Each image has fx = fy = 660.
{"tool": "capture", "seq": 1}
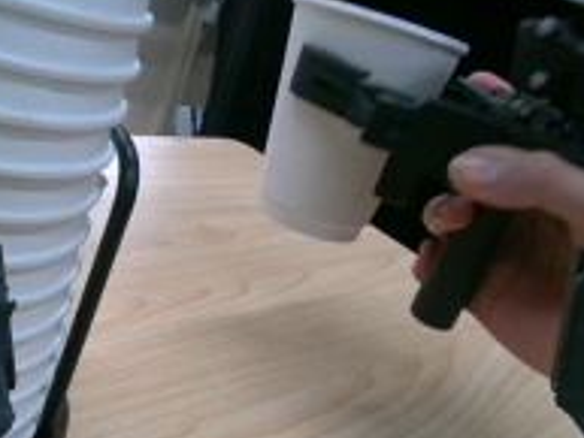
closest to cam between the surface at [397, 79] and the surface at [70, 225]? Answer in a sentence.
The nearer one is the surface at [70, 225].
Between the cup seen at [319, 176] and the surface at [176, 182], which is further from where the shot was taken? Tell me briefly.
Looks like the surface at [176, 182].
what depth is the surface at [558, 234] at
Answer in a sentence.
It's 31 centimeters away.
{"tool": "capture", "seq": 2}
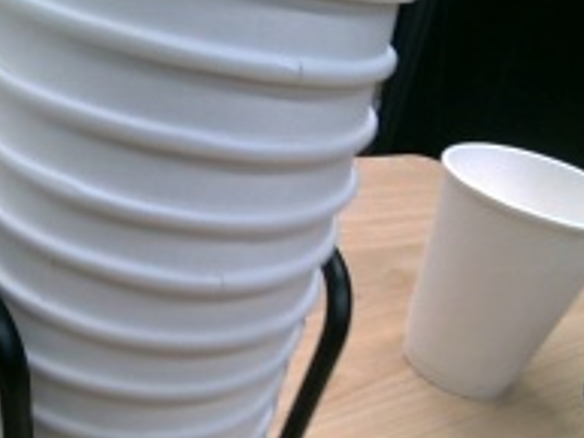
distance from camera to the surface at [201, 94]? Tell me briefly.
Close to 11 centimeters.
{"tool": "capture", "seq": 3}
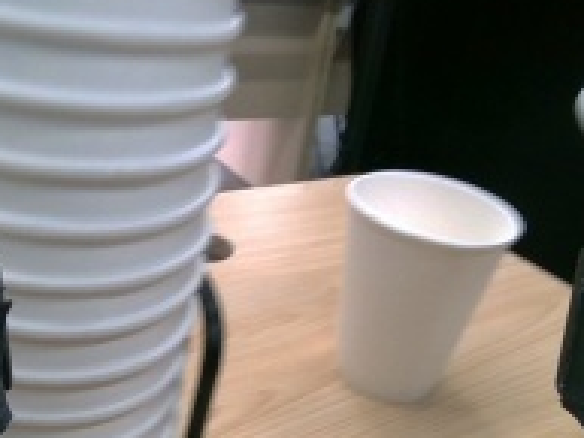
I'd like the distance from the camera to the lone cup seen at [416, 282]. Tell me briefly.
33 centimeters.
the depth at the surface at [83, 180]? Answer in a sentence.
It's about 14 centimeters away.
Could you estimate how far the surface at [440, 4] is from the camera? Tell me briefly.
Maybe 155 centimeters.
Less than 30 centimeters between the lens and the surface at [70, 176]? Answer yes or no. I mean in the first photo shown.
Yes.
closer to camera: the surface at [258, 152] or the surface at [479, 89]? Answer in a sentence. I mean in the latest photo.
The surface at [479, 89] is in front.
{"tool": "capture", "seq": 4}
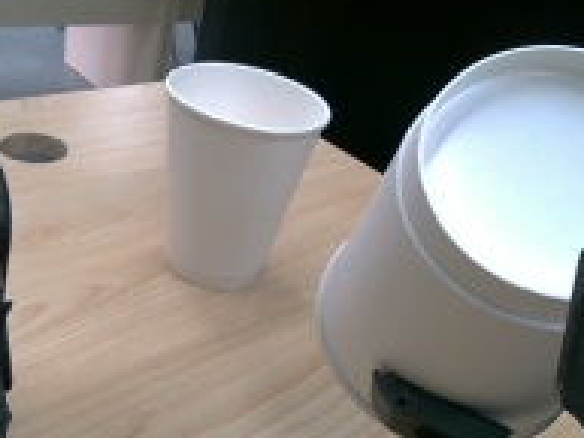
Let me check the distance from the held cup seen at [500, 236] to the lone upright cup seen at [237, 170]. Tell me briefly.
Best guess: 19 centimeters.
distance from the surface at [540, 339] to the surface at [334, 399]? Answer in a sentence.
My estimate is 19 centimeters.
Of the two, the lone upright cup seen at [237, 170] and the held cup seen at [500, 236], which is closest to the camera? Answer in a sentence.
The held cup is closer to the camera.
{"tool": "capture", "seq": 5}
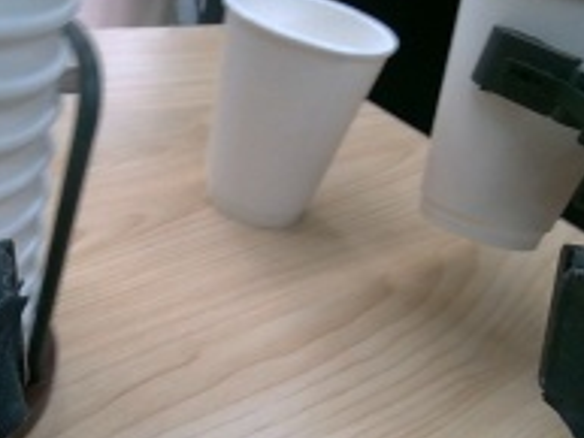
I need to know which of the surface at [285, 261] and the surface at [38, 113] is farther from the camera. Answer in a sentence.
The surface at [285, 261] is deeper.
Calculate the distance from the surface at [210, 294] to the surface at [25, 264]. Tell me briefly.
Just about 13 centimeters.
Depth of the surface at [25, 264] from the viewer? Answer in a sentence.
I'd say 19 centimeters.
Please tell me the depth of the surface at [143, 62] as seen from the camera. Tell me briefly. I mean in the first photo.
195 centimeters.
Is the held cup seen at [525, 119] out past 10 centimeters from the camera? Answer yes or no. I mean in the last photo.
Yes.
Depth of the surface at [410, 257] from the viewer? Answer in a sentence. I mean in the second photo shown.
I'd estimate 47 centimeters.
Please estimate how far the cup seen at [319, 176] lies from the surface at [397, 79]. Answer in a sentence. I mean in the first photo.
My estimate is 6 centimeters.
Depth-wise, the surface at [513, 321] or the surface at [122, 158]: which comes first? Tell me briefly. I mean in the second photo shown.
the surface at [122, 158]
